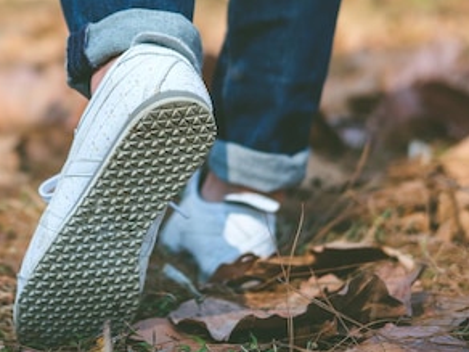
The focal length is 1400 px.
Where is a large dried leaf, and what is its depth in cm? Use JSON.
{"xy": [309, 307], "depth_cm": 126.9}
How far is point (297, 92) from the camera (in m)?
1.534
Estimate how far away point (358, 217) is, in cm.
168.0
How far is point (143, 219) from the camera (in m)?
1.280
